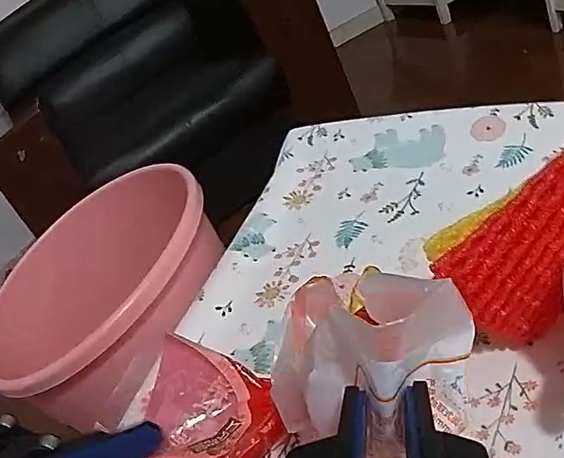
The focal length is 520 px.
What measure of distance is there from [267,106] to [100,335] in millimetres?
1075

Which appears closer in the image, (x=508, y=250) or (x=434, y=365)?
(x=434, y=365)

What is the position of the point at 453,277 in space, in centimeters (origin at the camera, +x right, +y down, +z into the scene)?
(6.4, 1.8, 18.5)

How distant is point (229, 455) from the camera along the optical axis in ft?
0.647

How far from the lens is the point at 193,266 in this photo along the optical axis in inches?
13.04

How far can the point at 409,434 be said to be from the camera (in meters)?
0.096

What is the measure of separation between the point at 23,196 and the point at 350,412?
1.183 meters

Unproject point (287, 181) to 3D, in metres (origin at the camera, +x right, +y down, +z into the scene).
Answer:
(0.004, -0.034, 0.378)

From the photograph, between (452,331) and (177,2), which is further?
(177,2)

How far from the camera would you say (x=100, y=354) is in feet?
0.935

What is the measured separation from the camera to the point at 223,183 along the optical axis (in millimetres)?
1324

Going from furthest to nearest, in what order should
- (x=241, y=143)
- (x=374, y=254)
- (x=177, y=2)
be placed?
(x=177, y=2)
(x=241, y=143)
(x=374, y=254)

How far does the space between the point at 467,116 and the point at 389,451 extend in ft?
0.859

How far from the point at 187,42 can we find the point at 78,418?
4.735 feet

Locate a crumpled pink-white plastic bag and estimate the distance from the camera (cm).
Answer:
(384, 332), 13.2 cm

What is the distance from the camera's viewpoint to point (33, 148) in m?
1.075

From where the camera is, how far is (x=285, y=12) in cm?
123.0

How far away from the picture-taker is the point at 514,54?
1480 millimetres
